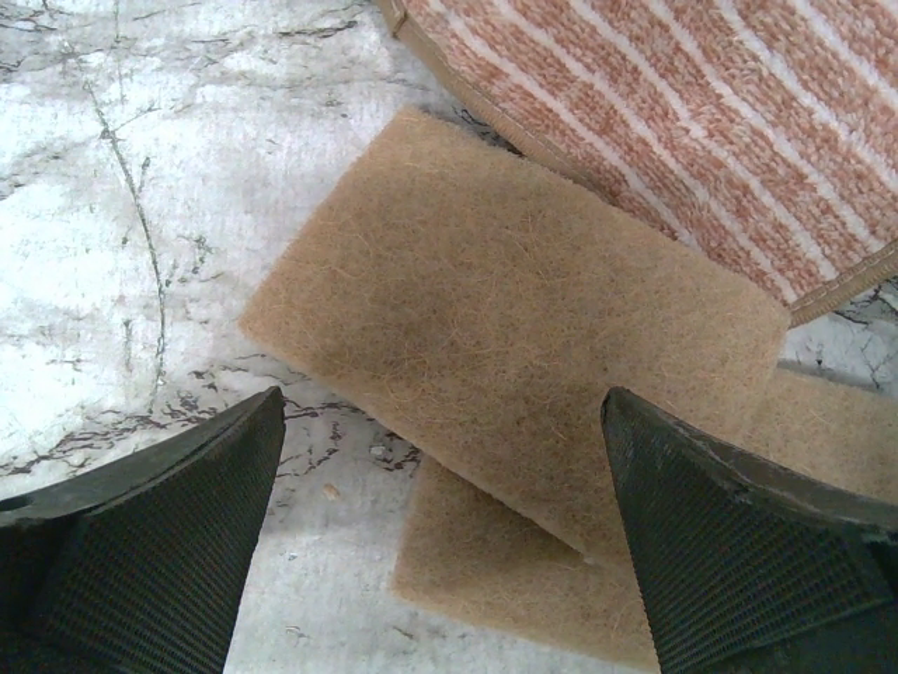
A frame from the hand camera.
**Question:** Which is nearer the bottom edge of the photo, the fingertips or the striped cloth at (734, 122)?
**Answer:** the fingertips

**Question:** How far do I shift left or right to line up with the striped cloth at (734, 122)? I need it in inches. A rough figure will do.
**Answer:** right: 4in

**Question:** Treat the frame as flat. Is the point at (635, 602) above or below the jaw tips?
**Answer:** below

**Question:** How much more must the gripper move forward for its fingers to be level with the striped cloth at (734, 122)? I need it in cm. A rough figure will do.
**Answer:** 8cm

